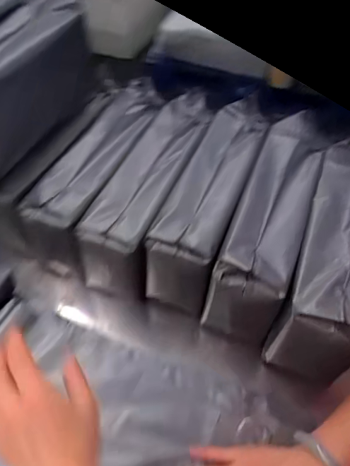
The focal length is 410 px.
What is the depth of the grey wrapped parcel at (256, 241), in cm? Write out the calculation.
Endpoints: (309, 112), (233, 337)
True span ≈ 33.9 cm
Apparent span = √((309 - 233)² + (337 - 112)²) = 237 px
Distance from the camera = focal length × true span / apparent span = 410 × 33.9 / 237 = 58.6 cm
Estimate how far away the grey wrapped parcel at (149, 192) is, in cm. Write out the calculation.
Endpoints: (186, 93), (107, 291)
True span ≈ 33.5 cm
Apparent span = √((186 - 107)² + (291 - 93)²) = 213 px
Distance from the camera = focal length × true span / apparent span = 410 × 33.5 / 213 = 64.5 cm
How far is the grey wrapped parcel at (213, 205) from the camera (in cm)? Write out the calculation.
Endpoints: (241, 99), (165, 302)
True span ≈ 33.3 cm
Apparent span = √((241 - 165)² + (302 - 99)²) = 217 px
Distance from the camera = focal length × true span / apparent span = 410 × 33.3 / 217 = 62.9 cm
